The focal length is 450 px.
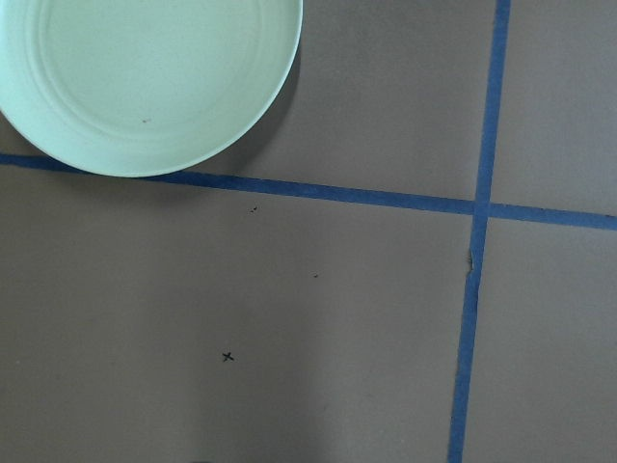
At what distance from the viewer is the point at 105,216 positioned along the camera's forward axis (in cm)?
32.7

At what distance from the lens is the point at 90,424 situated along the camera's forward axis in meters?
0.33

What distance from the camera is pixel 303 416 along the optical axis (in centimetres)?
31.8

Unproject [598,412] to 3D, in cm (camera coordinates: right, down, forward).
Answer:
(20.1, 12.7, 30.8)

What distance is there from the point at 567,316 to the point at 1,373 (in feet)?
1.35

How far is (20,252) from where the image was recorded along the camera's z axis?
33.0 centimetres

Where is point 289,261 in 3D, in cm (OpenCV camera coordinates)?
(-1.4, 2.3, 32.0)

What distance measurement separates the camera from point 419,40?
0.32 m

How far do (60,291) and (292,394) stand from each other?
186 mm

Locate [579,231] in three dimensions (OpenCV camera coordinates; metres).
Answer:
(0.188, 0.001, 0.310)

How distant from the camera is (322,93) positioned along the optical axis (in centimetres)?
32.0

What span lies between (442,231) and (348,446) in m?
0.17

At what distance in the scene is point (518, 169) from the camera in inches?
12.30

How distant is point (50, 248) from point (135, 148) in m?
0.10

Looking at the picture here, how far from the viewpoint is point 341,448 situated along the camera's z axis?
317mm

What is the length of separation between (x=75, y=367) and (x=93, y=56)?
0.747ft

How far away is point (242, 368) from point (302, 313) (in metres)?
0.06

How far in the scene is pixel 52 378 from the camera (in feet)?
1.07
